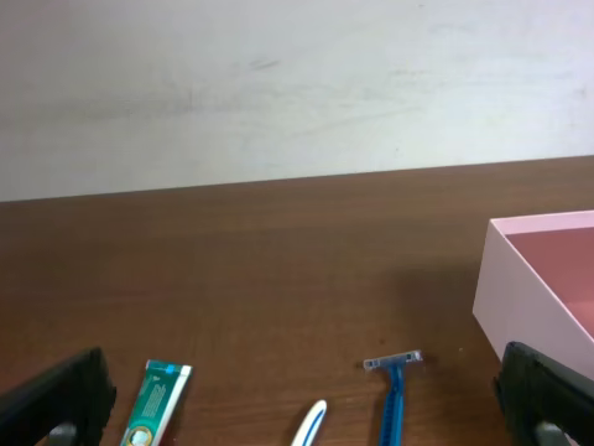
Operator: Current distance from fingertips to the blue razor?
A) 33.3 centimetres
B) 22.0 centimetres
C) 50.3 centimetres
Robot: B) 22.0 centimetres
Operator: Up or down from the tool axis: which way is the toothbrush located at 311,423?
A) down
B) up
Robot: A) down
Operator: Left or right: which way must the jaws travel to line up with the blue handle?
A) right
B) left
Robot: A) right
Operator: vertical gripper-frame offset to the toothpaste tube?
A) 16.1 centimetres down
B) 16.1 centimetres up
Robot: A) 16.1 centimetres down
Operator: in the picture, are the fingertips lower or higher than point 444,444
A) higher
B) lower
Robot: A) higher
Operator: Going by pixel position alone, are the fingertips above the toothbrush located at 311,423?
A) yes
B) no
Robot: A) yes
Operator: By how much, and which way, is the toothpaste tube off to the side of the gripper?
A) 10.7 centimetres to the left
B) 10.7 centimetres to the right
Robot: A) 10.7 centimetres to the left
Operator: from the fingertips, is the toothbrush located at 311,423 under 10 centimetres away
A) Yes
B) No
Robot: B) No
